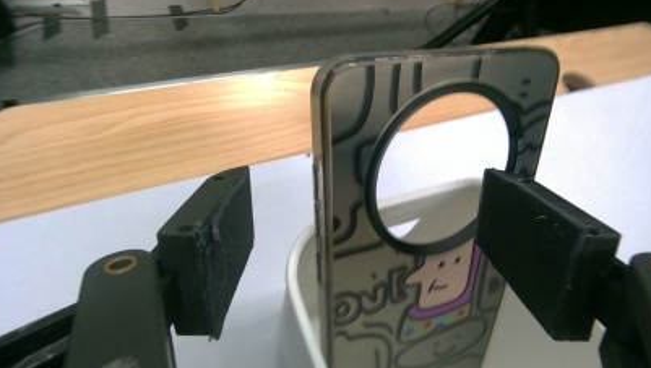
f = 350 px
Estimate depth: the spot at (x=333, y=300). ~11.3 cm
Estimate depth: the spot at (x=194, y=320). ~7.0 cm
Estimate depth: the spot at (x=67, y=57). ~113.6 cm
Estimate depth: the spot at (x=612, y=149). ~31.8 cm
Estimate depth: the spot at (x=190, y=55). ~124.4 cm
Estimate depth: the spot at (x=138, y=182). ~23.4 cm
